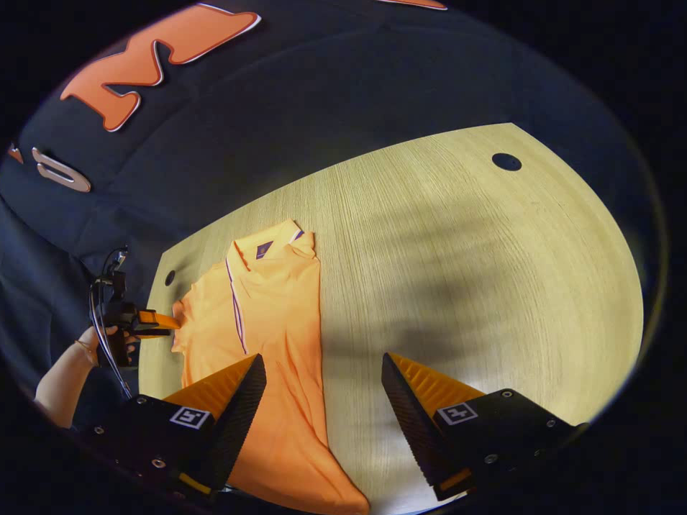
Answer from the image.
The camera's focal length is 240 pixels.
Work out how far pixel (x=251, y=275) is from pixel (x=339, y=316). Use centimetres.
Somewhere around 17.1 cm.
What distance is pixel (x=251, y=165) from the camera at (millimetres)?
Its depth is about 399 mm.
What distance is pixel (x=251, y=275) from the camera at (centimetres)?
I'd estimate 34.6 cm.
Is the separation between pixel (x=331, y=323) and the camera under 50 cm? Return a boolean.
True
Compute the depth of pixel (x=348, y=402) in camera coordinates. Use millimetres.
Looks like 201 mm.
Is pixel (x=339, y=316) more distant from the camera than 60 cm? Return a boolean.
False
